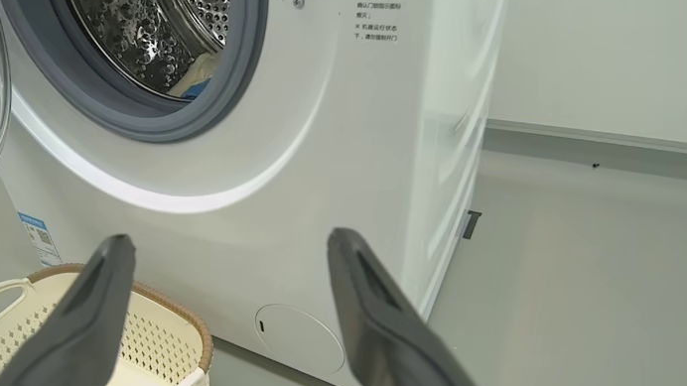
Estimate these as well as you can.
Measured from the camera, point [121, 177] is 53.6 cm away.
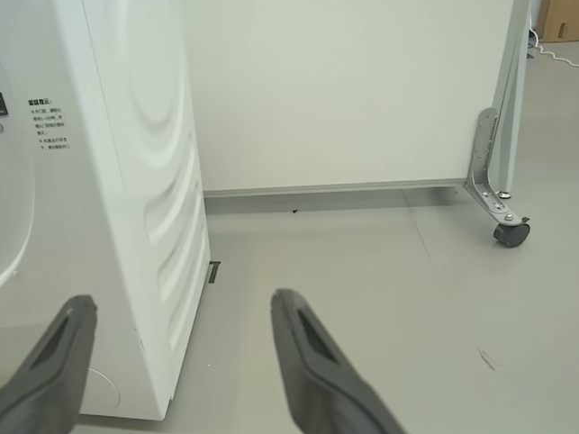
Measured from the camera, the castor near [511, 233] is 97.5 cm away.
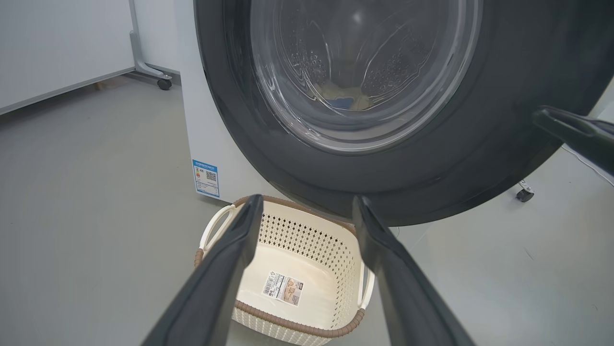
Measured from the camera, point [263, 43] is 38.1 cm away.
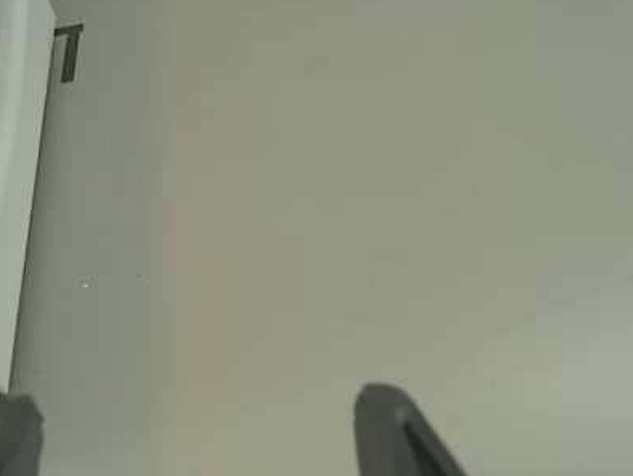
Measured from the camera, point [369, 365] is 46.5 cm away.
